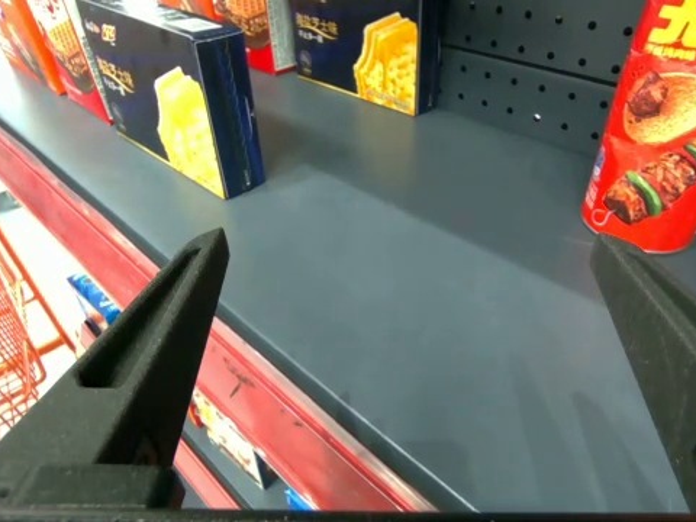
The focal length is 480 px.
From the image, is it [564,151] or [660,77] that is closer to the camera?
[660,77]

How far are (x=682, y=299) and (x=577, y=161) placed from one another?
0.359m

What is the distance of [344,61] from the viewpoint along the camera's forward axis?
21.30 inches

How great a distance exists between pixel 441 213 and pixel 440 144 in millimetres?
124

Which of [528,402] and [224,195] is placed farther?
[224,195]

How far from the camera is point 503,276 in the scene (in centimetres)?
29.0

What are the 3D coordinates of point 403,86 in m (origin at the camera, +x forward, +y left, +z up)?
(0.497, -0.060, 0.185)

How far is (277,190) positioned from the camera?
0.370 meters

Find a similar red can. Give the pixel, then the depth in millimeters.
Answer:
(685, 118), 249 millimeters

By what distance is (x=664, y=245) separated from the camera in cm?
30.2

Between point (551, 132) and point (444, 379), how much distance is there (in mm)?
320

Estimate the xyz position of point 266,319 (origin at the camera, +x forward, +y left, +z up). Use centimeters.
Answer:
(26.7, 4.5, -3.3)

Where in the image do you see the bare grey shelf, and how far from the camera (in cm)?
(424, 290), 28.2 cm

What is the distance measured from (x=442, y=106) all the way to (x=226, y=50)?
0.279 metres

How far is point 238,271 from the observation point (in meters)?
0.298

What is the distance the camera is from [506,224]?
1.089 ft

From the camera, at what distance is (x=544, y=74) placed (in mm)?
430

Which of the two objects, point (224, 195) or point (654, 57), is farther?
point (224, 195)

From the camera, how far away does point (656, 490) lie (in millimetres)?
191
